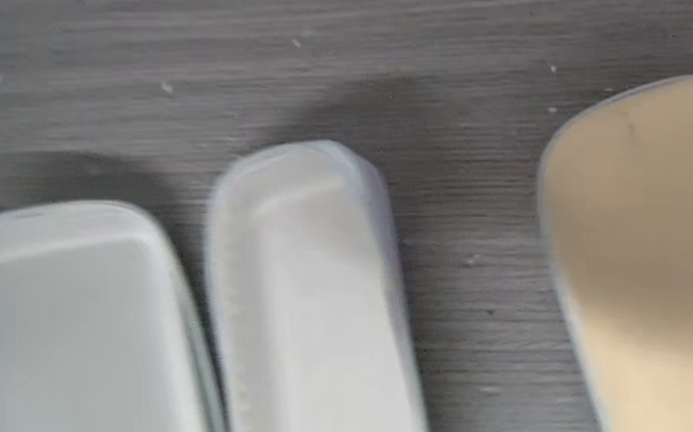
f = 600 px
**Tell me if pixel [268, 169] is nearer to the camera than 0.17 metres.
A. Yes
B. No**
B

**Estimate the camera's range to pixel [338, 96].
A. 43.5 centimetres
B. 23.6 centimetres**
B

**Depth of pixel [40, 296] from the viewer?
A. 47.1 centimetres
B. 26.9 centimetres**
B

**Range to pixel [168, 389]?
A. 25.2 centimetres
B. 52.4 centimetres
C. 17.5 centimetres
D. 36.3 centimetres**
A

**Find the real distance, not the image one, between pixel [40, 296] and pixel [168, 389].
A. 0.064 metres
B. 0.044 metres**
A

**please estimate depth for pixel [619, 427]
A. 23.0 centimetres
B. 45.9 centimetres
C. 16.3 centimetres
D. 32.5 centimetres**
C

